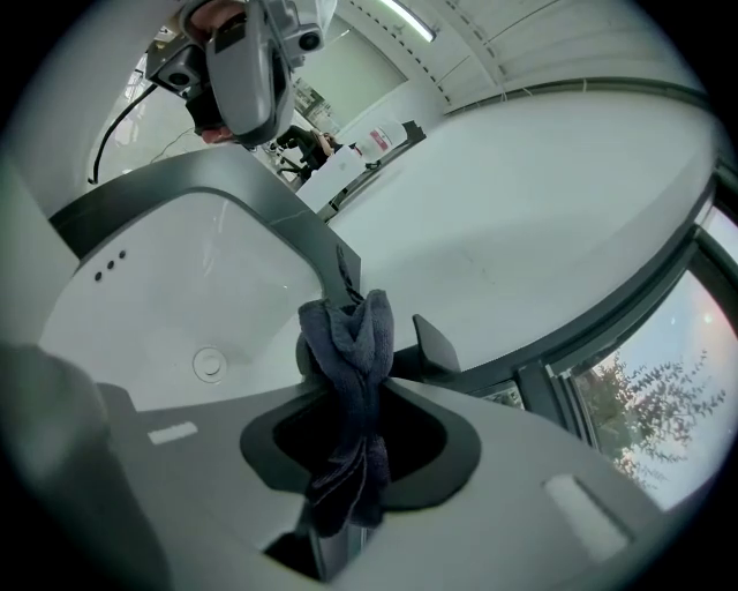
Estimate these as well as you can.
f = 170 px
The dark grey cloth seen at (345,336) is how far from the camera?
10 cm.
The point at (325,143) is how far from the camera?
162 cm.
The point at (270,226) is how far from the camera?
31 cm.
